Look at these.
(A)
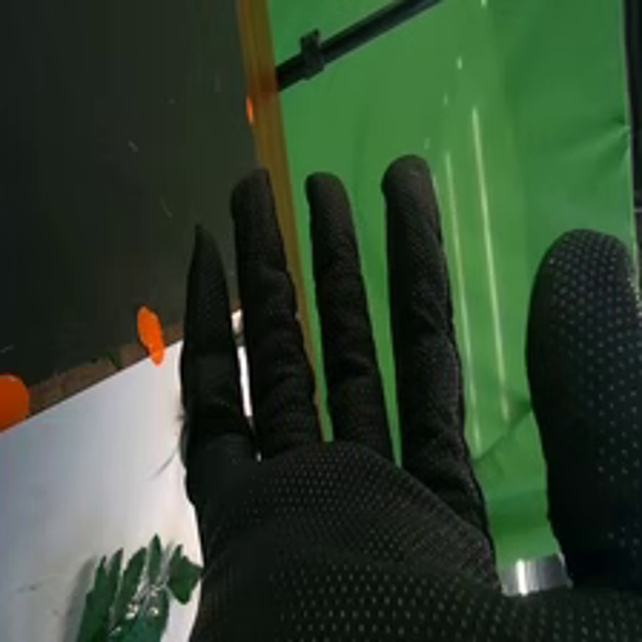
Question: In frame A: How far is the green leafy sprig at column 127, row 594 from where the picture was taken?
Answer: Around 15.0 cm

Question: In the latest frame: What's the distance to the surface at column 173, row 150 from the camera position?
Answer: Around 23.5 cm

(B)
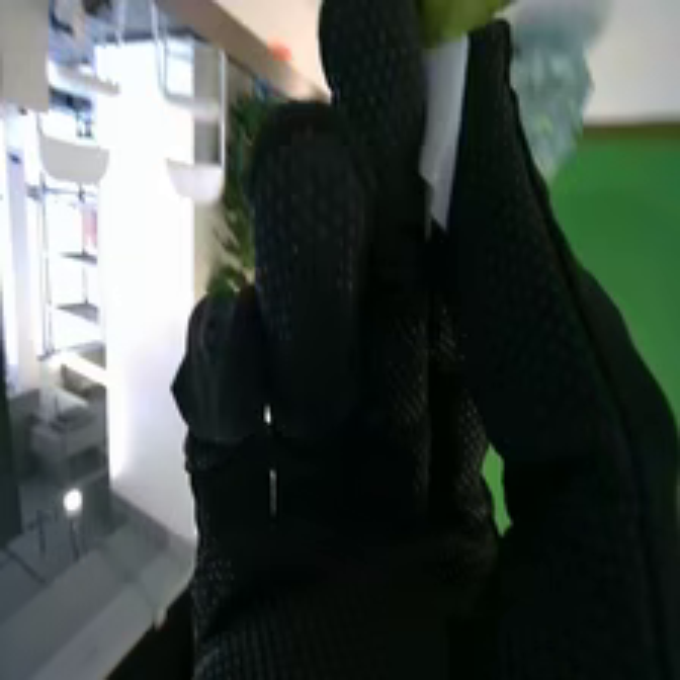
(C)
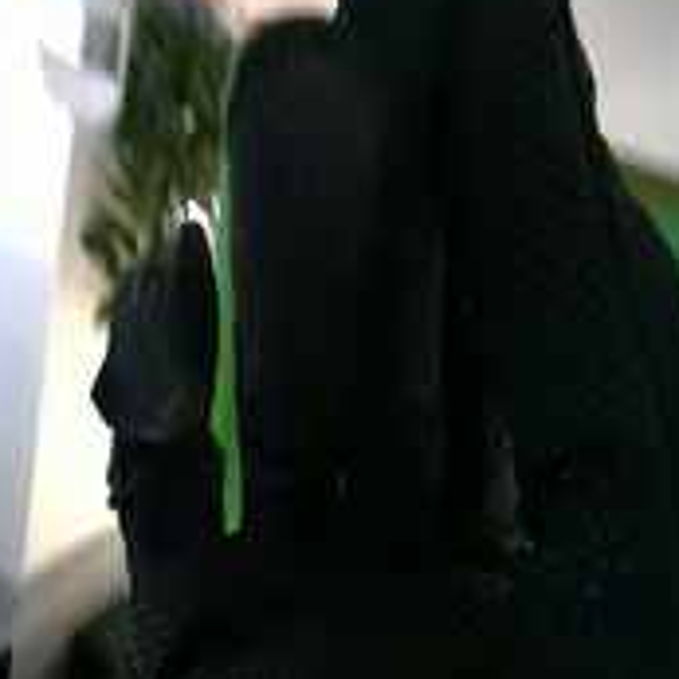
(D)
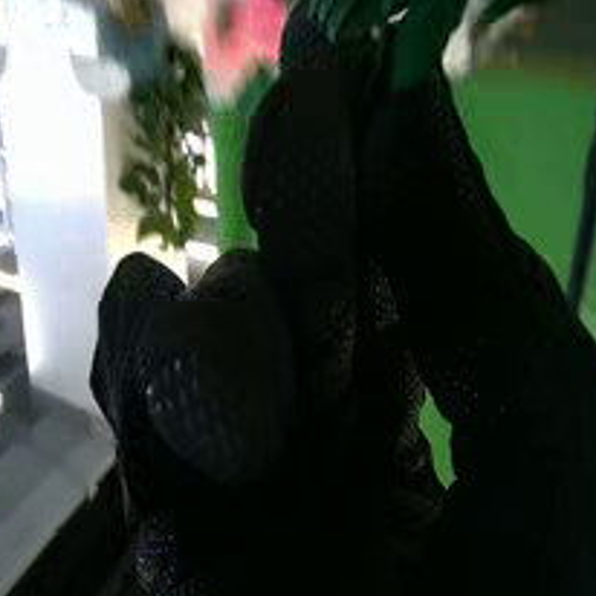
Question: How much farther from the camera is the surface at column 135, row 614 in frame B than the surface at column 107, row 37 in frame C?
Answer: 43.8 cm

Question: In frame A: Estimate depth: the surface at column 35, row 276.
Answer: Around 13.3 cm

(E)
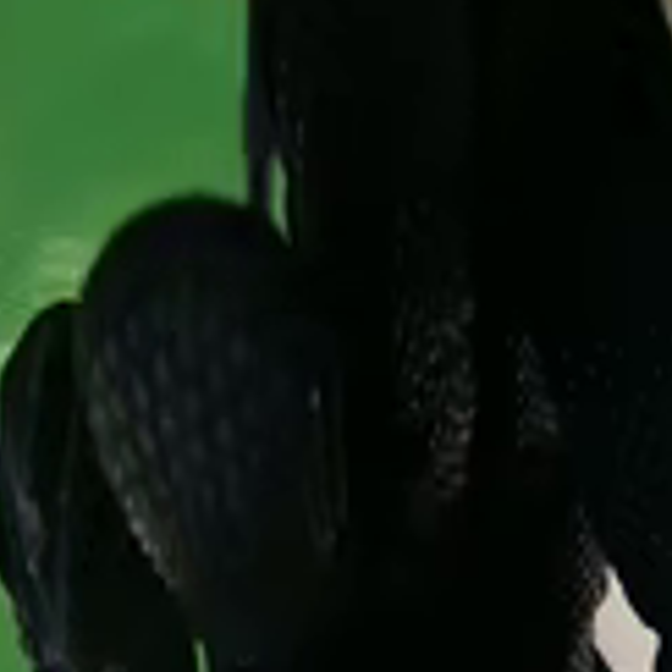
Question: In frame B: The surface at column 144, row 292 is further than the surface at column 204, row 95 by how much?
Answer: Around 37.9 cm

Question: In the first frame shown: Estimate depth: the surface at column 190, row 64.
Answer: Around 27.3 cm

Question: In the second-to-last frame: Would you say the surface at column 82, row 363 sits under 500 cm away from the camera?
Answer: Yes

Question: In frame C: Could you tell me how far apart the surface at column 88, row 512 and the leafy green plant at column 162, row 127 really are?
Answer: Around 166.8 cm

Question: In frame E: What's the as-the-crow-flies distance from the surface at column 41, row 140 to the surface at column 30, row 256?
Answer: Around 12.0 cm

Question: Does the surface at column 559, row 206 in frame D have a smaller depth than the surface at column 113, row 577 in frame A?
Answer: No

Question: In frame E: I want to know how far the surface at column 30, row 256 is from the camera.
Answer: Around 116.0 cm

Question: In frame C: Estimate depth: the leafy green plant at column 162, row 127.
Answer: Around 249.6 cm

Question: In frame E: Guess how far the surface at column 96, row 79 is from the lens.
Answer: Around 115.4 cm

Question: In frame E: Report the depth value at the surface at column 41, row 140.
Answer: Around 114.7 cm

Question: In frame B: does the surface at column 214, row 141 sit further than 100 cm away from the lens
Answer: Yes

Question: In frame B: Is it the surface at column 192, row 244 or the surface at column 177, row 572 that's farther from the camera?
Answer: The surface at column 177, row 572

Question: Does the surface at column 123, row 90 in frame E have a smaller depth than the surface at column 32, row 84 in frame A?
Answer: No

